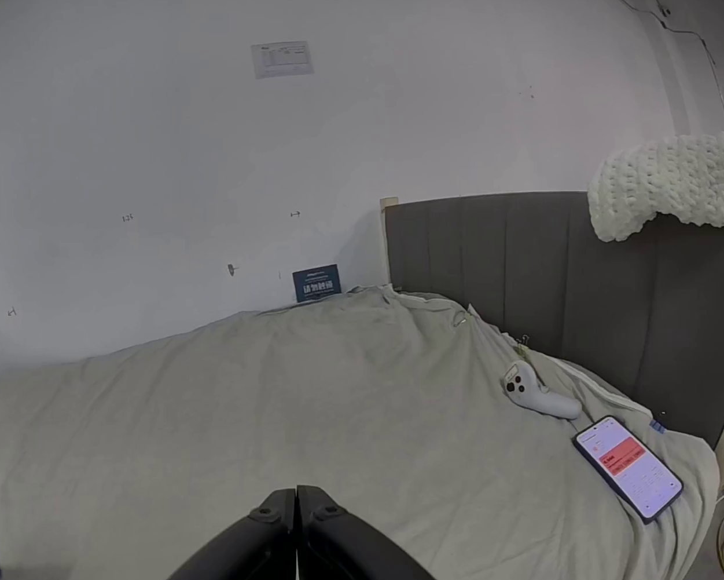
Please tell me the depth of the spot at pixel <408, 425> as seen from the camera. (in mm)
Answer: About 432 mm
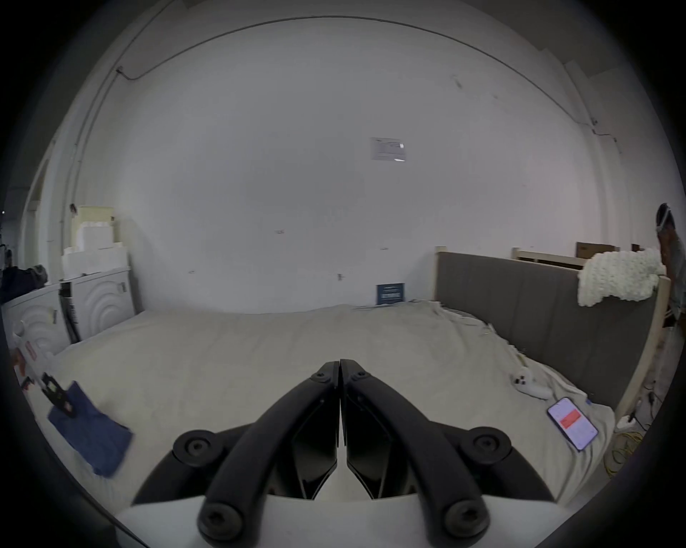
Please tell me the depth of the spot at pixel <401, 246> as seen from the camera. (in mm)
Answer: About 1197 mm
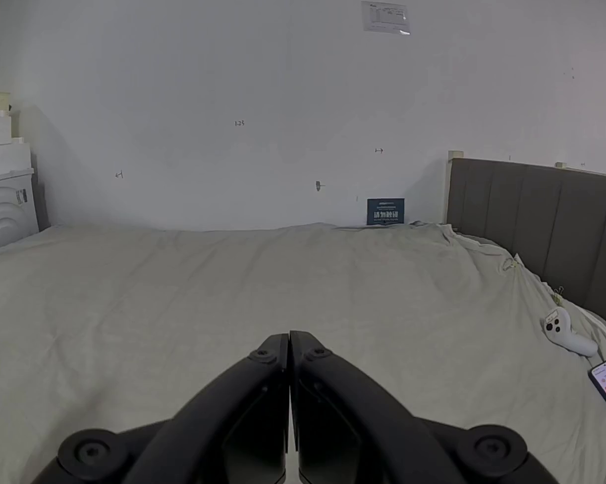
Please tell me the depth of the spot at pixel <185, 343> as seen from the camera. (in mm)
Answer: About 460 mm
